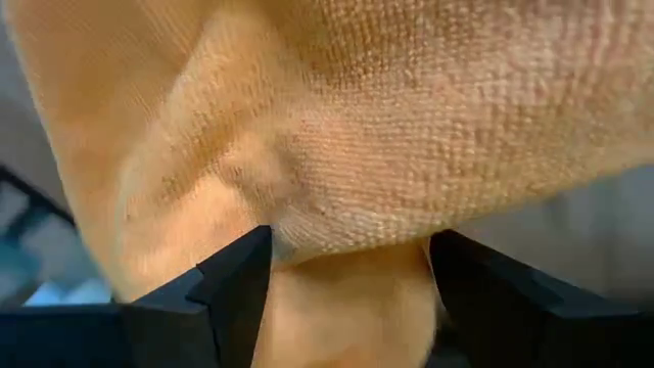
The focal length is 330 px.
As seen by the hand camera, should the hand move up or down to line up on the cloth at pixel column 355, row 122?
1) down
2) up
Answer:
2) up
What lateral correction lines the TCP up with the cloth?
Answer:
0.4 cm left
